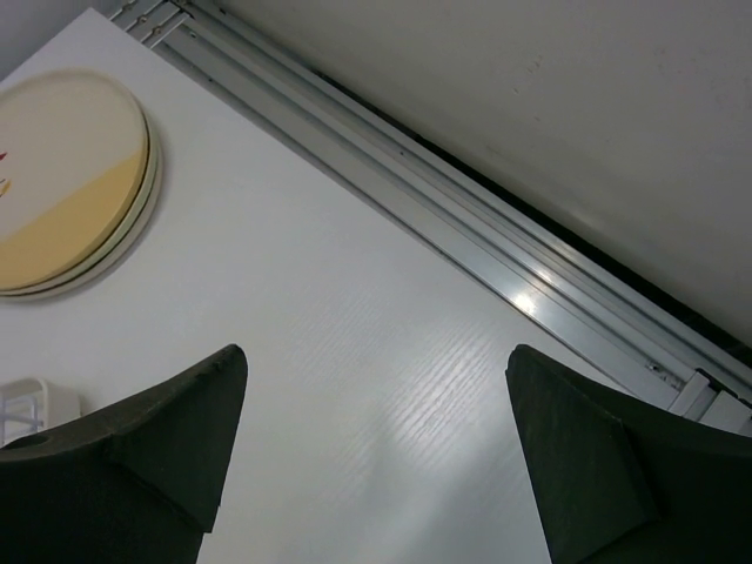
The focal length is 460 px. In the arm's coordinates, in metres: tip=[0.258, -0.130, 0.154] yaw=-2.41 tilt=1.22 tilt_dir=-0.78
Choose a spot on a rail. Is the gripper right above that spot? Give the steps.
Rail: at (470, 252)
Going straight down, the gripper lands at: (419, 410)
Error right in the picture ≈ 0.040 m
Error up in the picture ≈ 0.111 m
Picture right, in the arm's axes = (cos(yaw), sin(yaw)) = (cos(-2.41), sin(-2.41)) = (-0.744, -0.668)
Picture up, in the arm's axes = (-sin(yaw), cos(yaw)) = (0.668, -0.744)
Move = error right × picture right + error up × picture up = 0.040 × (-0.744, -0.668) + 0.111 × (0.668, -0.744) = (0.044, -0.109) m
Goal = tip + move = (0.258, -0.130) + (0.044, -0.109) = (0.302, -0.239) m
Distance to move = √(0.044² + (-0.109)²) = 0.118 m
Lined up (within 0.02 m)? 0.118 ≥ 0.02, so no
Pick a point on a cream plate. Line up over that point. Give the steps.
Cream plate: at (65, 181)
Going straight down, the gripper lands at: (419, 410)
Error right in the picture ≈ -0.293 m
Error up in the picture ≈ 0.193 m
Picture right, in the arm's axes = (cos(yaw), sin(yaw)) = (cos(-2.41), sin(-2.41)) = (-0.744, -0.668)
Picture up, in the arm's axes = (-sin(yaw), cos(yaw)) = (0.668, -0.744)
Move = error right × picture right + error up × picture up = -0.293 × (-0.744, -0.668) + 0.193 × (0.668, -0.744) = (0.347, 0.052) m
Goal = tip + move = (0.258, -0.130) + (0.347, 0.052) = (0.605, -0.078) m
Distance to move = √(0.347² + 0.052²) = 0.351 m
Lined up before the move (within 0.02 m)? 0.351 ≥ 0.02, so no
